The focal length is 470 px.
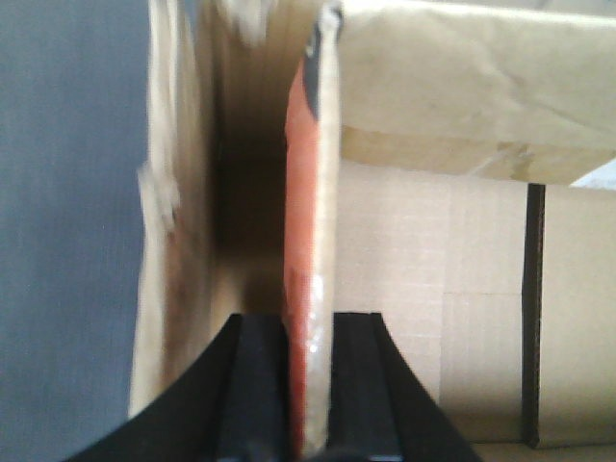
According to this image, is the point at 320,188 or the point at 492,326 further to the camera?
the point at 492,326

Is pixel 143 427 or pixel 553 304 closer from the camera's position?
pixel 143 427

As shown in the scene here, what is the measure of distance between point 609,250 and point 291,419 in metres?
0.297

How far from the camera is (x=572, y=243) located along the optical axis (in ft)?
0.977

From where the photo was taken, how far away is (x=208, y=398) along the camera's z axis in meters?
0.077

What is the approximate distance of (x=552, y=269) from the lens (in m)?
0.296

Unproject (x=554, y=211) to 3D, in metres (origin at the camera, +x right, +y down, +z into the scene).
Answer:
(0.160, 0.001, 0.297)

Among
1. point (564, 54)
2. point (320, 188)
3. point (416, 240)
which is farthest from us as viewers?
point (416, 240)

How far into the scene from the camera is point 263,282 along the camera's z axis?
0.278m

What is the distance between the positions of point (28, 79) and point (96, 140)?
2.54 inches

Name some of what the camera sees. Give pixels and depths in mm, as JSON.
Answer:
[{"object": "paler box", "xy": [423, 289], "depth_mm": 283}, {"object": "darker box", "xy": [462, 87], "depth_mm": 147}]

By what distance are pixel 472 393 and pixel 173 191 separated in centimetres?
24.0

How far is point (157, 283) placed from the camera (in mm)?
106

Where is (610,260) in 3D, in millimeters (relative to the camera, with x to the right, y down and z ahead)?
(196, 31, 299)

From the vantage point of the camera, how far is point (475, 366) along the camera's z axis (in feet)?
0.932

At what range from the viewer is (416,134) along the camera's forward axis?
0.646 ft

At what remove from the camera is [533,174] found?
27.4 centimetres

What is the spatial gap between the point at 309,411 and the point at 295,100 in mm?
72
